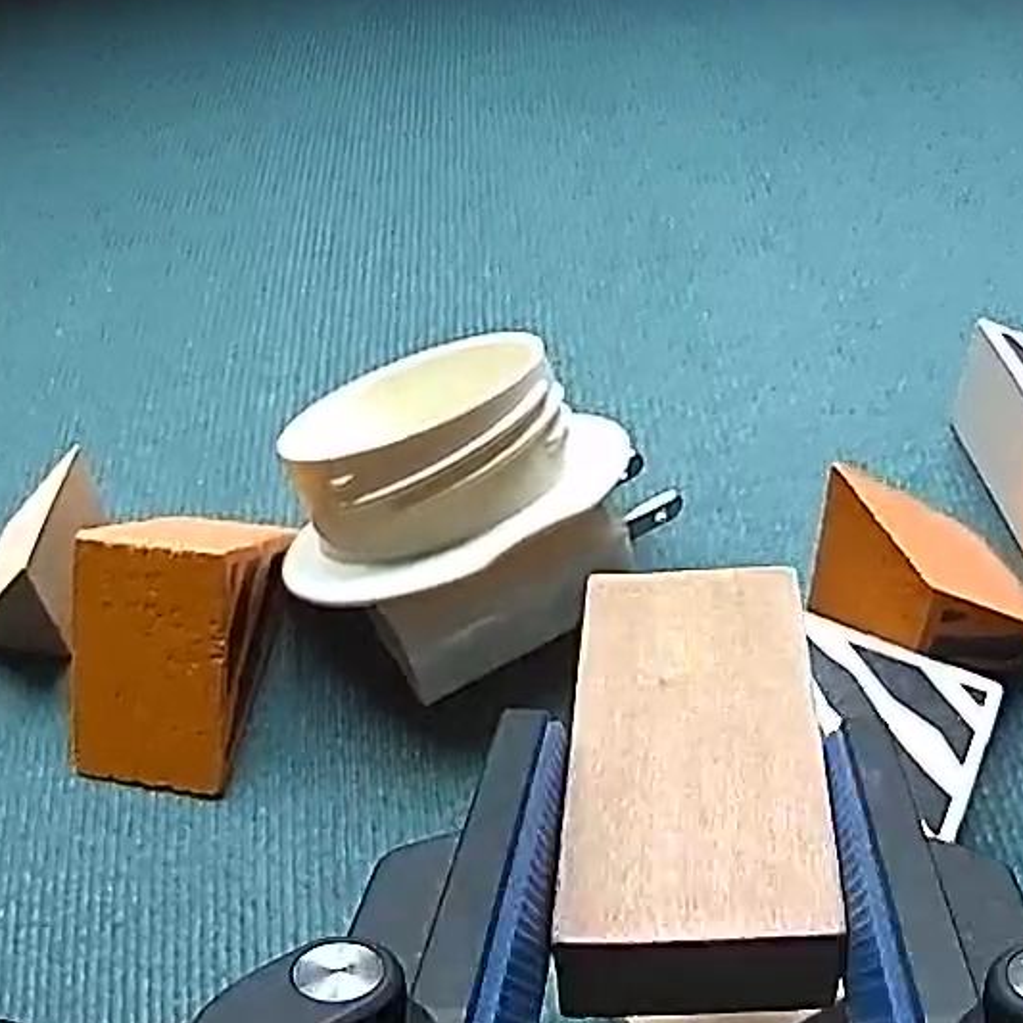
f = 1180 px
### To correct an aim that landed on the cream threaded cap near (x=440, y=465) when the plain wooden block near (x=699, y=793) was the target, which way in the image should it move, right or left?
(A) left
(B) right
B

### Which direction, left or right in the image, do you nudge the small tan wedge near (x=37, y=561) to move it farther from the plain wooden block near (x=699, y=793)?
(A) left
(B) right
A

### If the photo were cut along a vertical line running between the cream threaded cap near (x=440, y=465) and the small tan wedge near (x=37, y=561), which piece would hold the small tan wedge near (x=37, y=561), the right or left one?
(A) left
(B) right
A

